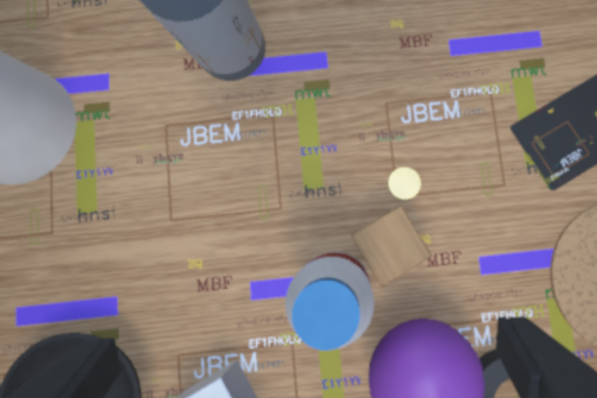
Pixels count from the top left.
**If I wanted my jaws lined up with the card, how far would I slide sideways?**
right: 176mm

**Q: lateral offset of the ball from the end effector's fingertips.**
right: 50mm

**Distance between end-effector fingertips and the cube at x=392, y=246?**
172mm

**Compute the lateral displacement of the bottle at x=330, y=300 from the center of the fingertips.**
right: 2mm

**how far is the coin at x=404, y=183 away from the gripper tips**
214mm

